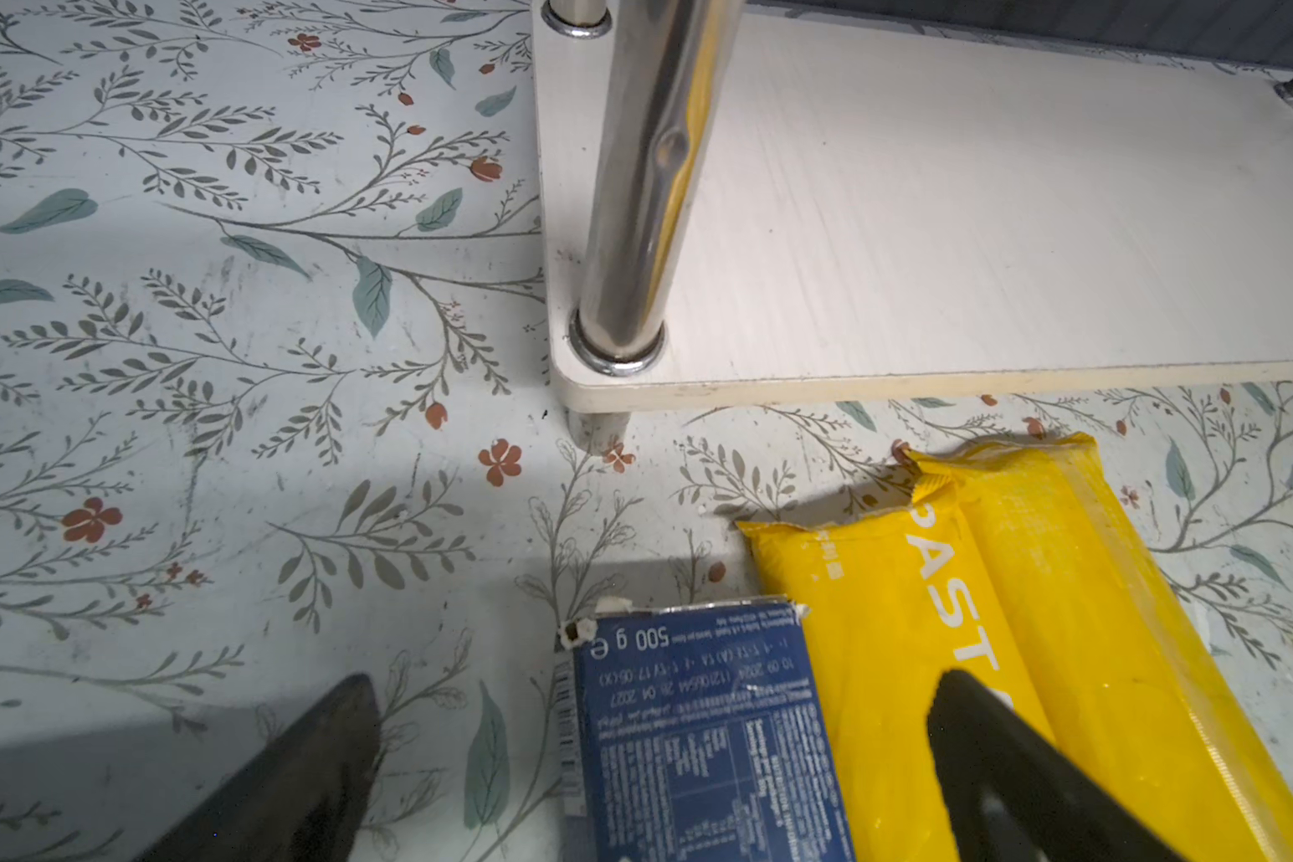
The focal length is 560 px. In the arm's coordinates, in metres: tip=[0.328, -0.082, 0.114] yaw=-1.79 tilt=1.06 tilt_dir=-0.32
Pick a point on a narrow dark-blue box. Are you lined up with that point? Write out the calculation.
Narrow dark-blue box: at (700, 777)
Where the gripper would land if lowered vertically: (608, 726)
Error right in the image ≈ 0.026 m
Error up in the image ≈ -0.011 m
Image right, in the arm's axes = (cos(yaw), sin(yaw)) = (cos(-1.79), sin(-1.79)) = (-0.217, -0.976)
Image up, in the arm's axes = (-sin(yaw), cos(yaw)) = (0.976, -0.217)
Move = error right × image right + error up × image up = 0.026 × (-0.217, -0.976) + (-0.011) × (0.976, -0.217) = (-0.016, -0.023) m
Goal = tip + move = (0.328, -0.082) + (-0.016, -0.023) = (0.312, -0.105) m
Distance to move = √((-0.016)² + (-0.023)²) = 0.028 m
Lined up (within 0.02 m)? 0.028 ≥ 0.02, so no
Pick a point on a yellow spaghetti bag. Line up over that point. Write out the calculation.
Yellow spaghetti bag: at (1152, 728)
Where the gripper would land if lowered vertically: (608, 726)
Error right in the image ≈ 0.179 m
Error up in the image ≈ 0.002 m
Image right, in the arm's axes = (cos(yaw), sin(yaw)) = (cos(-1.79), sin(-1.79)) = (-0.217, -0.976)
Image up, in the arm's axes = (-sin(yaw), cos(yaw)) = (0.976, -0.217)
Move = error right × image right + error up × image up = 0.179 × (-0.217, -0.976) + 0.002 × (0.976, -0.217) = (-0.037, -0.175) m
Goal = tip + move = (0.328, -0.082) + (-0.037, -0.175) = (0.291, -0.257) m
Distance to move = √((-0.037)² + (-0.175)²) = 0.179 m
Lined up before the move (within 0.02 m)? 0.179 ≥ 0.02, so no
